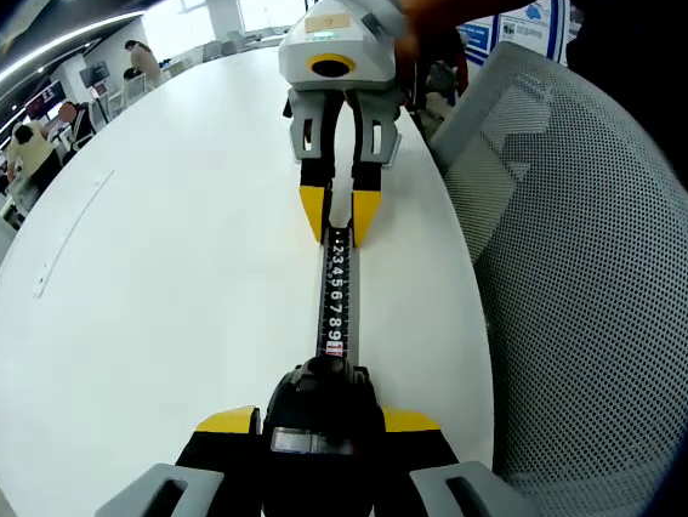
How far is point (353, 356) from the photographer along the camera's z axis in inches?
6.51

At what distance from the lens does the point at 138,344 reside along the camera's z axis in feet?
0.543

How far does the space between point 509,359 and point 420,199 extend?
0.589 feet

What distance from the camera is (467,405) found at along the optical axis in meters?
0.145

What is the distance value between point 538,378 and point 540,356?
0.017 metres

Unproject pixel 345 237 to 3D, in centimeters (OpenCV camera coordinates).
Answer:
(0.1, -1.8, 21.7)

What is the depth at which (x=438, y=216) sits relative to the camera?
0.246 meters

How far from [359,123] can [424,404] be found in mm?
211

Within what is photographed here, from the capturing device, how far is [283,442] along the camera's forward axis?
0.069 meters

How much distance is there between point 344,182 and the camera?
0.902ft

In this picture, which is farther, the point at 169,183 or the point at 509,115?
the point at 169,183

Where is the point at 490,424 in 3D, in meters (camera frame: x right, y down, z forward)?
(0.109, 0.115, 0.135)

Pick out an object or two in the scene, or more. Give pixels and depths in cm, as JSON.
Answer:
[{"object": "case", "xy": [320, 442], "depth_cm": 6.9}, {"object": "blade", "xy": [334, 285], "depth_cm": 19.4}]

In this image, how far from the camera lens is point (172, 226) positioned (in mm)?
246

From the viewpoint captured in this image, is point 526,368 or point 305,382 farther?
point 526,368

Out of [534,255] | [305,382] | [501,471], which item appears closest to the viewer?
[305,382]

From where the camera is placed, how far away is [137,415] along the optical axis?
128mm

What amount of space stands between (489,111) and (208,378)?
394 millimetres
